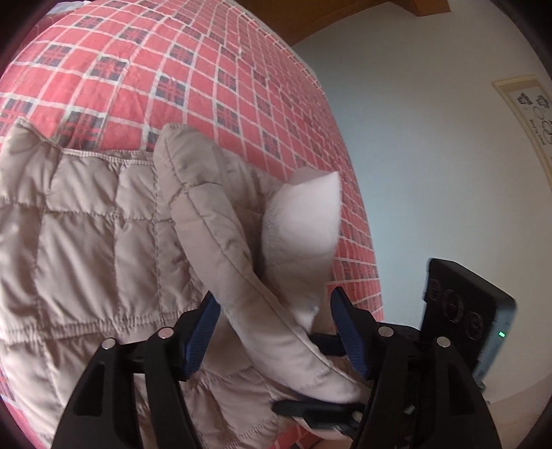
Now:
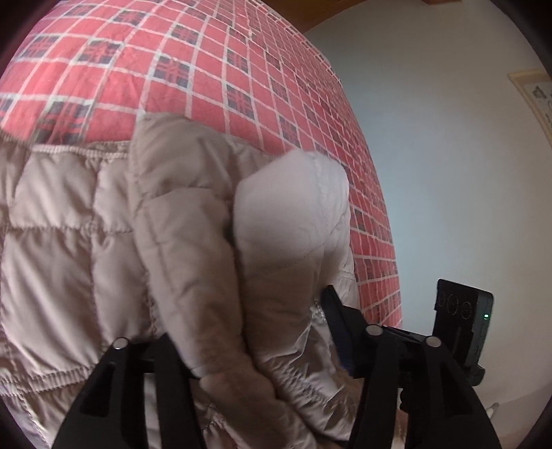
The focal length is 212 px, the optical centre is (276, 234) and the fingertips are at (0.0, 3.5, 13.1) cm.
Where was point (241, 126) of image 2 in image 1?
[228, 140]
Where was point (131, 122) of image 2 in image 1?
[138, 135]
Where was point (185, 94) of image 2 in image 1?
[181, 111]
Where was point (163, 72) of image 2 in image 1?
[163, 91]
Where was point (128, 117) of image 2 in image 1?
[136, 131]
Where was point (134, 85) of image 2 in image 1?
[140, 102]
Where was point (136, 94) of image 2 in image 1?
[142, 110]
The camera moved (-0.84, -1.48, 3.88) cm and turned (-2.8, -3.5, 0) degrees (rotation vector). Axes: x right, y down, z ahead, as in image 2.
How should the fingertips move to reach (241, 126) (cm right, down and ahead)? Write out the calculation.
Same point in image 1: (228, 140)
Lens distortion: too large to triangulate
Estimated depth ≈ 21.9 cm
Right of the camera ≈ -4.0 cm
Down from the camera ≈ -12.4 cm
From the fingertips = (right, down, depth) − fingertips = (-4.0, -12.4, 21.9) − (0.0, 3.5, 13.1) = (-4.0, -15.9, 8.8) cm
Between the fingers? no
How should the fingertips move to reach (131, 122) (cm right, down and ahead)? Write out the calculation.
Same point in image 1: (138, 135)
Lens distortion: too large to triangulate
Estimated depth ≈ 12.3 cm
Right of the camera ≈ -11.7 cm
Down from the camera ≈ -9.0 cm
From the fingertips = (right, down, depth) − fingertips = (-11.7, -9.0, 12.3) − (0.0, 3.5, 13.1) = (-11.7, -12.5, -0.8) cm
Between the fingers? no
